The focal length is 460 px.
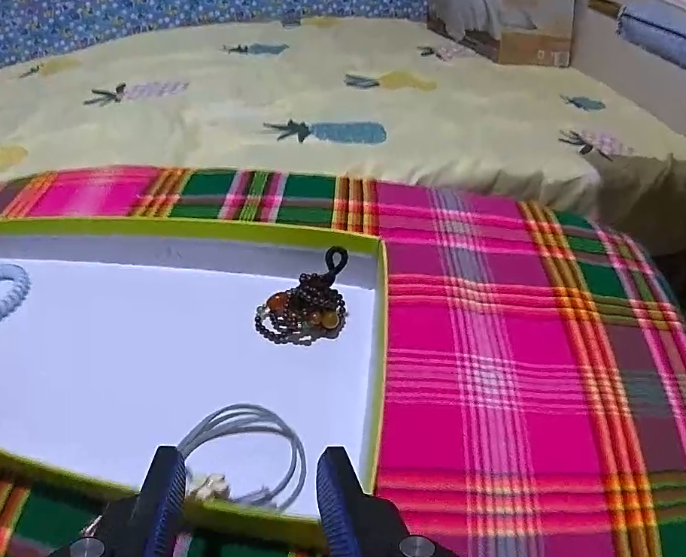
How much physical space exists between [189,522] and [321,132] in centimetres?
55.0

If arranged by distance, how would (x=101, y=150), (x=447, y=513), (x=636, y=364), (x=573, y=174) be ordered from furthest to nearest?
(x=573, y=174), (x=101, y=150), (x=636, y=364), (x=447, y=513)

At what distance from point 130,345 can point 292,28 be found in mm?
1233

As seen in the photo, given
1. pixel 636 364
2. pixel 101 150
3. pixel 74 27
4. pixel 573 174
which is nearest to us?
pixel 636 364

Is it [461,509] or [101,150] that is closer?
[461,509]

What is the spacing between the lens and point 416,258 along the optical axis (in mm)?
282

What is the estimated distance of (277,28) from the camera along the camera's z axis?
1.175 metres

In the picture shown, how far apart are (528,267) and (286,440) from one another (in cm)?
19.5

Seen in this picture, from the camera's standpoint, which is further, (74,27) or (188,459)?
(74,27)

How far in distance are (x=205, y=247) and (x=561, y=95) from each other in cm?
104.8

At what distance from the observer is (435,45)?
118.6 cm

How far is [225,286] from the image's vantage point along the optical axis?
0.248 m

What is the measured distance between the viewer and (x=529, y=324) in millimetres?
248

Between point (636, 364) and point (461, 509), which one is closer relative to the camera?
point (461, 509)

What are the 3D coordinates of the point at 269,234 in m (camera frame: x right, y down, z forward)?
(-0.038, -0.024, 0.244)

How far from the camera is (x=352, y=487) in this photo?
9.7 centimetres

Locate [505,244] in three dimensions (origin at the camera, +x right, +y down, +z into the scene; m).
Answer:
(0.111, -0.025, 0.302)

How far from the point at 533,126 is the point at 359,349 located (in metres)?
0.683

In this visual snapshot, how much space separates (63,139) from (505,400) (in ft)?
2.280

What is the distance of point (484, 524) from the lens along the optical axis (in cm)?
15.9

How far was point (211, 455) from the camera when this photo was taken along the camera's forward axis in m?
0.170

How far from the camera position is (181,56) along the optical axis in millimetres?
975

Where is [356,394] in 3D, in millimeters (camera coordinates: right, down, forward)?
(7, 51, 202)
